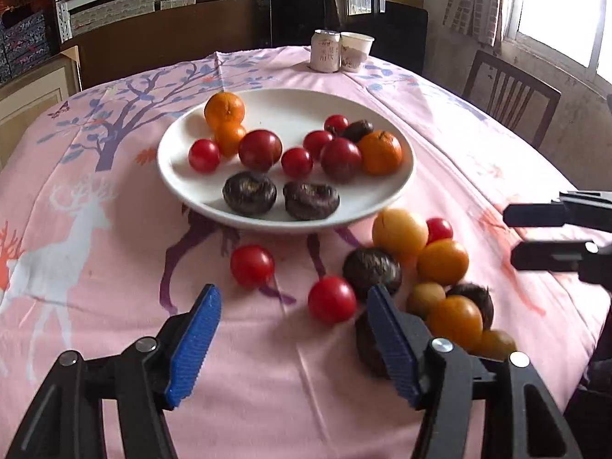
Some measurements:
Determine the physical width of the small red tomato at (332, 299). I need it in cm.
About 2.9 centimetres
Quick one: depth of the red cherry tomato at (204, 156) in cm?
About 24.8 centimetres
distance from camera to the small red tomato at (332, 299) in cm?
About 16.2 centimetres
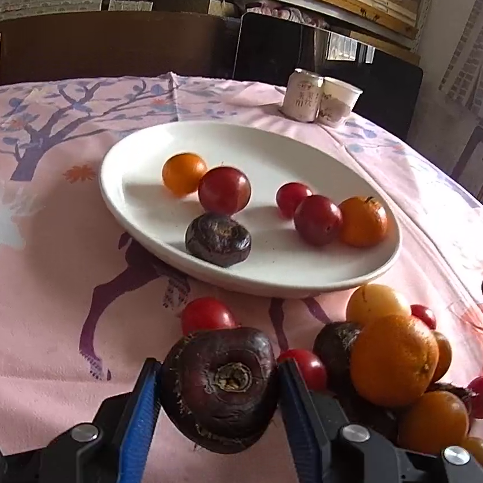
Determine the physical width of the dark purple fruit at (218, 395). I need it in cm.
About 3.7 centimetres
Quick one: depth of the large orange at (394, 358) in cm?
About 13.7 centimetres
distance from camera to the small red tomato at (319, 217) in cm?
About 25.0 centimetres
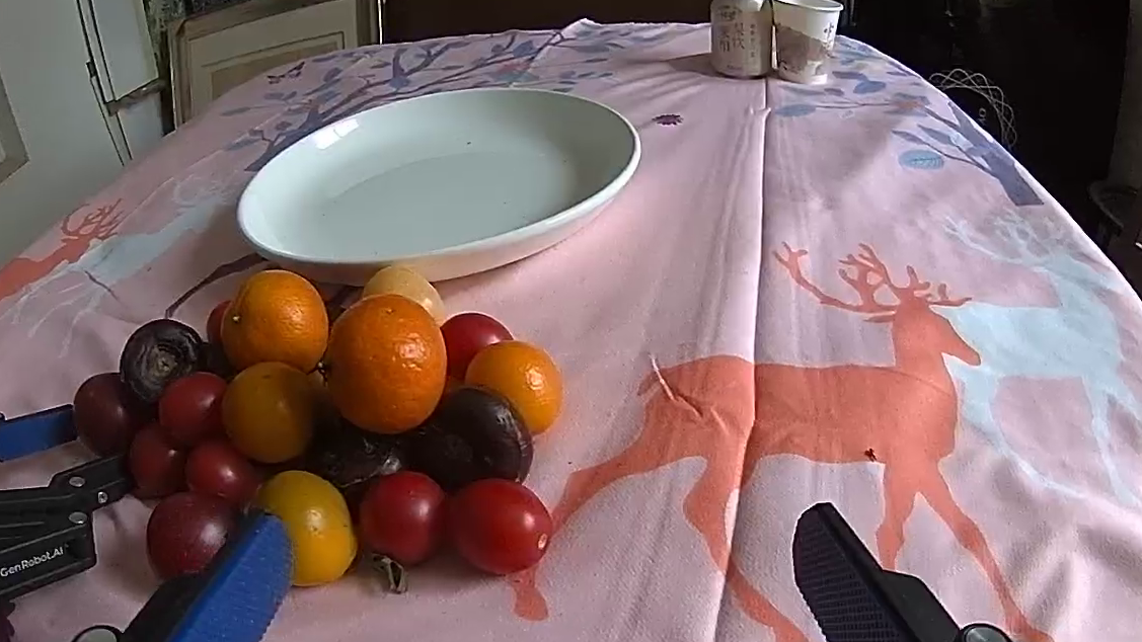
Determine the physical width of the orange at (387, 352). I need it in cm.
About 3.9 centimetres
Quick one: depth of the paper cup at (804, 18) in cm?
About 51.0 centimetres
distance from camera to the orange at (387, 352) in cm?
About 18.7 centimetres
